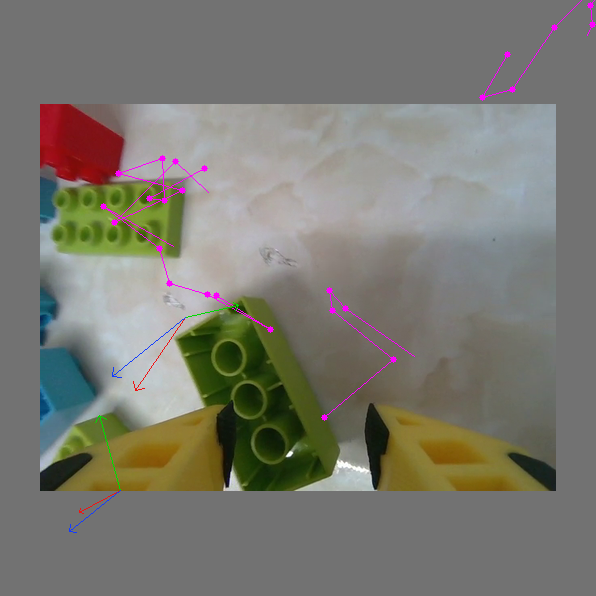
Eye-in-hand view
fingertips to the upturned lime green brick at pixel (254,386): 0.03 meters
